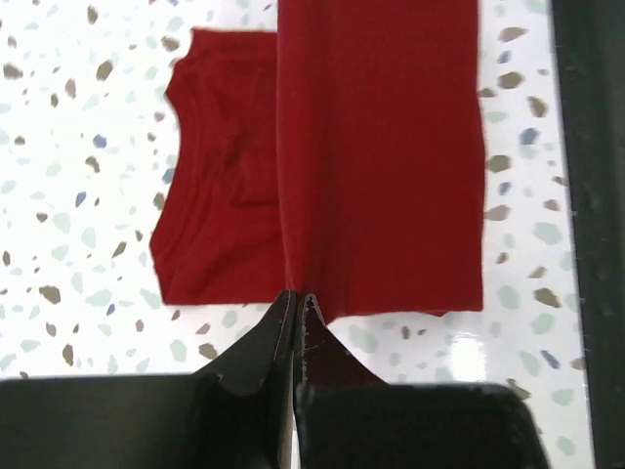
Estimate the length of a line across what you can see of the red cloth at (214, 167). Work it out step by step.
Actual size ≈ 24.1 cm
Edge pixels: (209, 31), (219, 302)
Apparent size = √((219 − 209)² + (302 − 31)²) = 271 px
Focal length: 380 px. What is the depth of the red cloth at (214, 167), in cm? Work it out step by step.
Distance = focal length × actual size / apparent size = 380 × 24.1 / 271 = 33.8 cm
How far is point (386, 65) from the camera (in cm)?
29.9
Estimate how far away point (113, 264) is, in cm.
34.3
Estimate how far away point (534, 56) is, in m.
0.310
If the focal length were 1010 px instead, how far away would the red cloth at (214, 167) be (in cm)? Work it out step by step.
Distance = focal length × actual size / apparent size = 1010 × 24.1 / 271 = 89.8 cm
